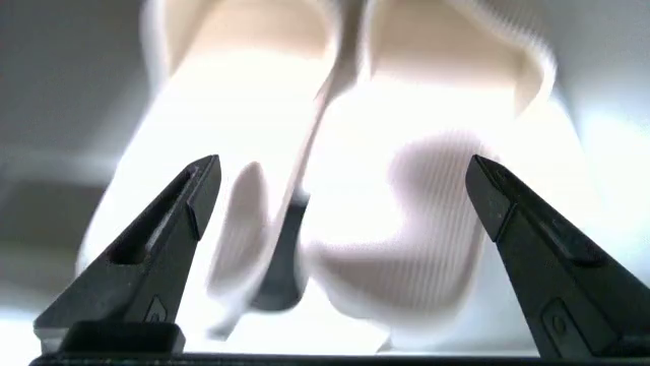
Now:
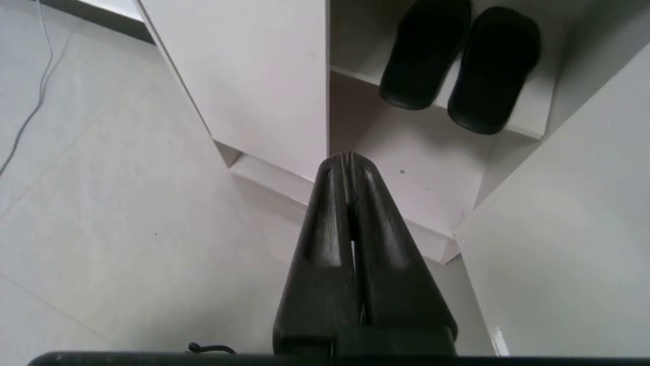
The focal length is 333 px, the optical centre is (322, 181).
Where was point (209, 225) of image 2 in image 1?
out of view
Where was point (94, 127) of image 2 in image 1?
out of view
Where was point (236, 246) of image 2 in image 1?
out of view
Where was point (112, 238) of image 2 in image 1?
out of view
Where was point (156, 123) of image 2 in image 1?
out of view
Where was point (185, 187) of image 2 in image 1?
out of view
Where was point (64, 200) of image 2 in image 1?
out of view
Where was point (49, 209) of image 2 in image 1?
out of view
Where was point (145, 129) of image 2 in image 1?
out of view
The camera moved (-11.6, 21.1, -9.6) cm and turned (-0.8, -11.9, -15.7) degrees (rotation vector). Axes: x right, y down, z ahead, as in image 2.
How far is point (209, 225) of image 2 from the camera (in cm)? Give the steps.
Match in image 1: out of view, so can't triangulate
Depth: about 80.1 cm
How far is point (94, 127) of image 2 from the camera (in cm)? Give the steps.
Match in image 1: out of view, so can't triangulate
Depth: about 97.3 cm
